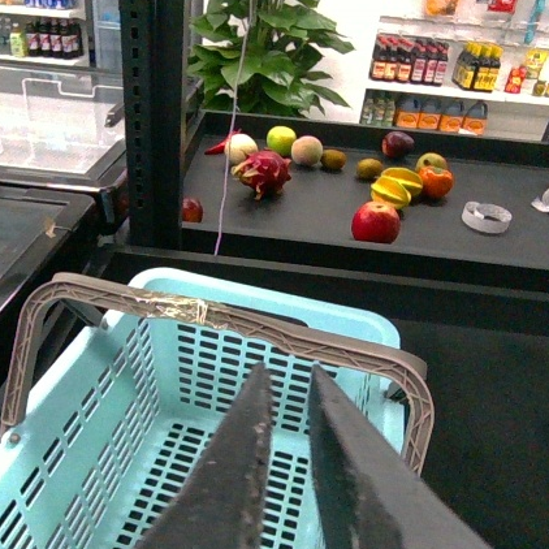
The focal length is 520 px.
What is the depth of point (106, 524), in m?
0.526
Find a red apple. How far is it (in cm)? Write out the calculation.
Location: (377, 223)
Edge pixels: (351, 222), (400, 222)
Size in the image = 400 - 351 = 49 px
True size ≈ 9.6 cm
Depth = focal length · true size / size in the image = 520 · 9.6 / 49 = 101.9 cm
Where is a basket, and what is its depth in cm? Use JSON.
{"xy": [91, 459], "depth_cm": 48.7}
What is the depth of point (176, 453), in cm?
61.4
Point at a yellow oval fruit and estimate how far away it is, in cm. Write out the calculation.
Location: (385, 190)
Edge pixels: (372, 185), (410, 199)
Size in the image = √((410 - 372)² + (199 - 185)²) = 40 px
True size ≈ 9.7 cm
Depth = focal length · true size / size in the image = 520 · 9.7 / 40 = 126.1 cm
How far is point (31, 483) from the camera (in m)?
0.397
